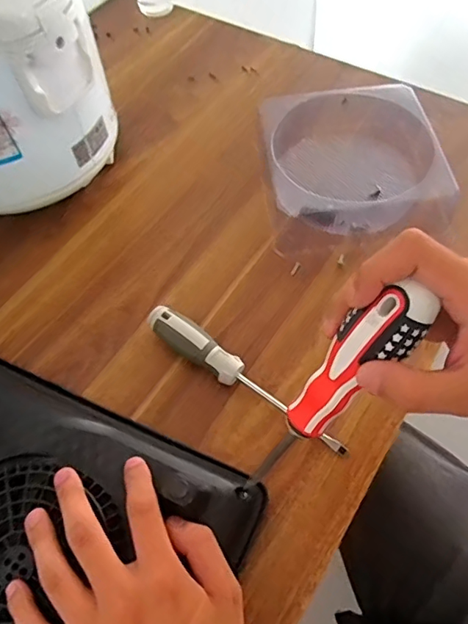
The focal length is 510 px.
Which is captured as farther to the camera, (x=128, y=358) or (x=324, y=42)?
(x=324, y=42)

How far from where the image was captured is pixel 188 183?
0.537 m

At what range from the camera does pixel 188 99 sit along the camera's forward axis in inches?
23.92

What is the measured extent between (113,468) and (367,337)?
0.657 ft

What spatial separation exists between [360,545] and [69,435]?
0.327 meters

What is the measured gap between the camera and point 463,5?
4.124ft

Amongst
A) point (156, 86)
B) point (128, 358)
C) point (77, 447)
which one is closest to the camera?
point (77, 447)

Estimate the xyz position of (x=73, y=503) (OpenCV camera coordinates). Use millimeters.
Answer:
(-95, 113, 300)

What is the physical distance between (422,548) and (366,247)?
288 mm

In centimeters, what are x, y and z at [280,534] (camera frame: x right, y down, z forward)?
(3.2, 15.3, 34.8)

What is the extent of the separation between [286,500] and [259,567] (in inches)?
1.87

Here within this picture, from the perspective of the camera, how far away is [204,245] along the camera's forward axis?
48.5cm

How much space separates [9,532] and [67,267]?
246 millimetres

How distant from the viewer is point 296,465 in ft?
1.223

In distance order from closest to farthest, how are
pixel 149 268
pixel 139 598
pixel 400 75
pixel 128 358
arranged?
pixel 139 598 < pixel 128 358 < pixel 149 268 < pixel 400 75

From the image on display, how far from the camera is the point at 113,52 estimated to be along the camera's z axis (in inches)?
25.97

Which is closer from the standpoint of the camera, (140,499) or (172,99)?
(140,499)

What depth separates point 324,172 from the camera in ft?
1.792

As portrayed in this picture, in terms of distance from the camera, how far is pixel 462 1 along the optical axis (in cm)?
124.9

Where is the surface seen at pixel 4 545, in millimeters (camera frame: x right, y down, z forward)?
(-138, 141, 306)

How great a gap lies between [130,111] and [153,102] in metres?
0.032

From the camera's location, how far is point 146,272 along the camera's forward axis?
0.470 metres

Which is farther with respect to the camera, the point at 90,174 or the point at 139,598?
the point at 90,174
